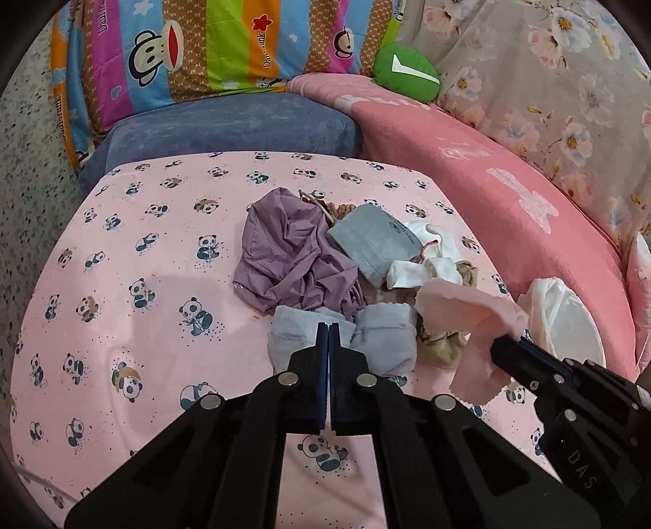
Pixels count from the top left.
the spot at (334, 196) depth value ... 34 centimetres.
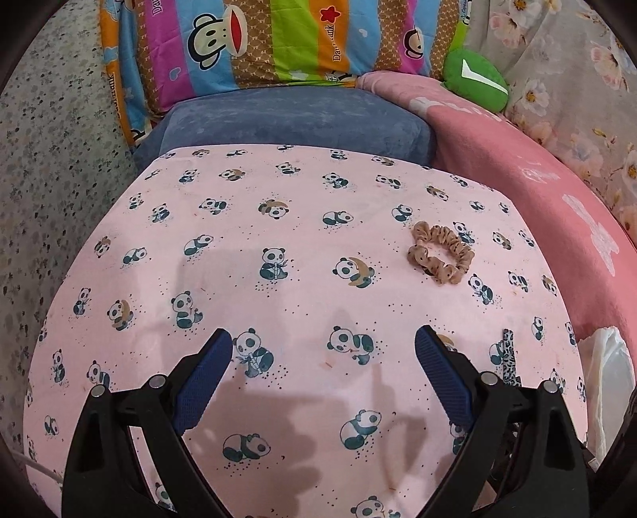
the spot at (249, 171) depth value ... 31 centimetres.
